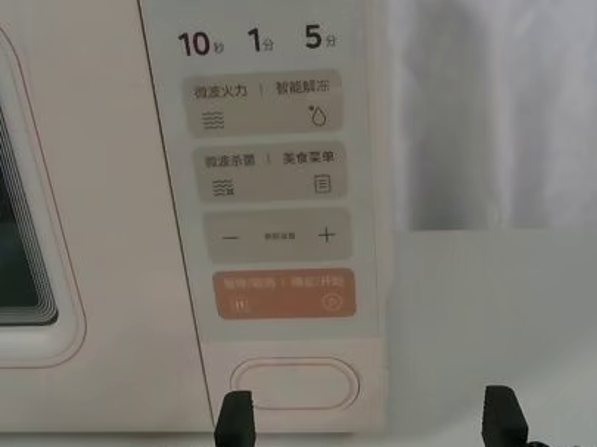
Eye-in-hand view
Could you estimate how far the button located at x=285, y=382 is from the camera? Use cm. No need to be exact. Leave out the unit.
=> 26
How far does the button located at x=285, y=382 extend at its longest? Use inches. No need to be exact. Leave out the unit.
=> 2
